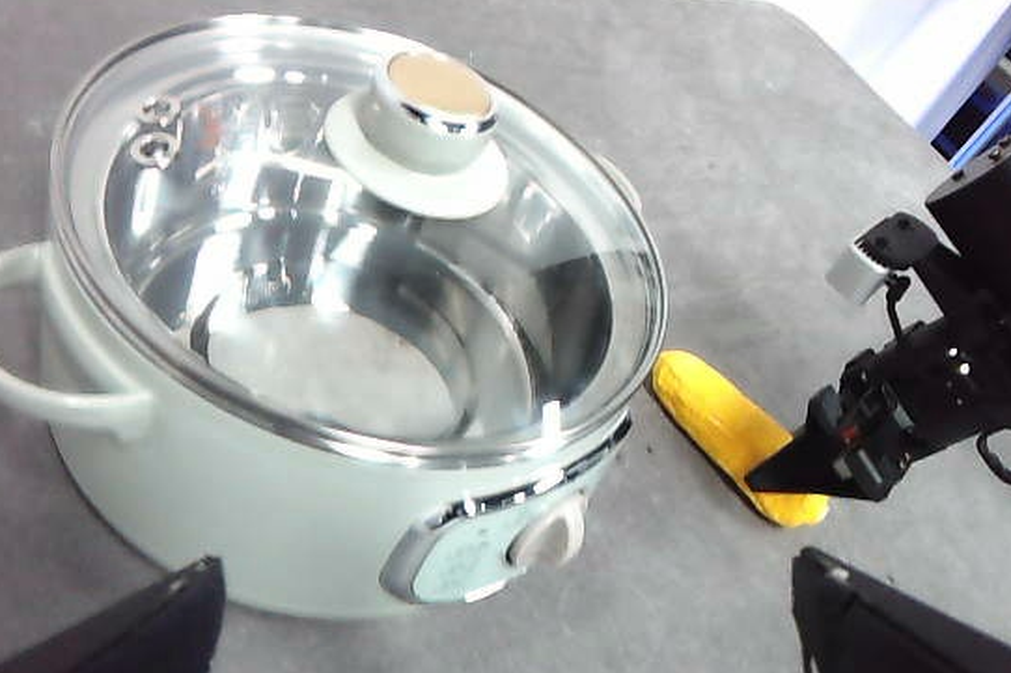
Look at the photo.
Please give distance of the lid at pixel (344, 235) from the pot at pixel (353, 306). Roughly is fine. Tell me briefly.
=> 0.04 m or so.
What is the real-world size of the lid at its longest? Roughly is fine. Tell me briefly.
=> My estimate is 0.23 m.
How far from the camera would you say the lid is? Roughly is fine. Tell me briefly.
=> Roughly 0.44 m from the viewpoint.
